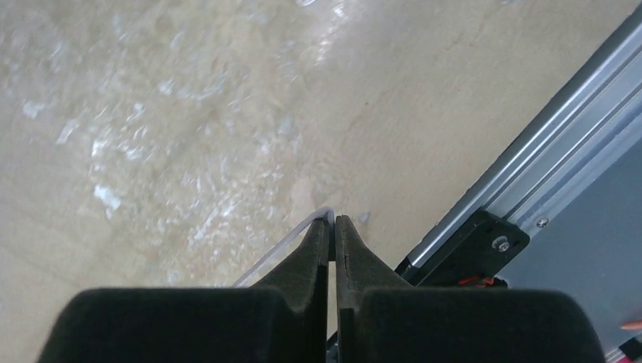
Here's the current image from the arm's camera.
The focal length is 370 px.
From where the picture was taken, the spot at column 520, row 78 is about 9 inches away.
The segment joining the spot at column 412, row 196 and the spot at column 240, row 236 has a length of 5 inches.
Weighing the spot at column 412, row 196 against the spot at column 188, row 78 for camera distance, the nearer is the spot at column 188, row 78.
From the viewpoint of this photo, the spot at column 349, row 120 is 8 inches away.
